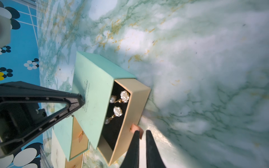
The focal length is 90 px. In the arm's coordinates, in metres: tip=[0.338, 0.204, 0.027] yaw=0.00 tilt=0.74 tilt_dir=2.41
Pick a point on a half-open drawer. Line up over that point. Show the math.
Half-open drawer: pixel (136, 101)
Spot straight below the gripper: (148, 129)
Gap right in the picture ≈ -0.001 m
Gap up in the picture ≈ 0.033 m
Picture right, in the arm's axes = (cos(yaw), sin(yaw)) = (cos(0.00), sin(0.00)) = (1.000, 0.000)
Picture up, in the arm's axes = (-sin(yaw), cos(yaw)) = (0.000, 1.000)
Move = gap right × picture right + gap up × picture up = -0.001 × (1.000, 0.000) + 0.033 × (0.000, 1.000) = (-0.001, 0.033) m
Goal = tip + move = (0.338, 0.204) + (-0.001, 0.033) = (0.337, 0.237) m
Distance to move = √((-0.001)² + 0.033²) = 0.033 m
Lined up to begin with (within 0.02 m)? 0.033 ≥ 0.02, so no
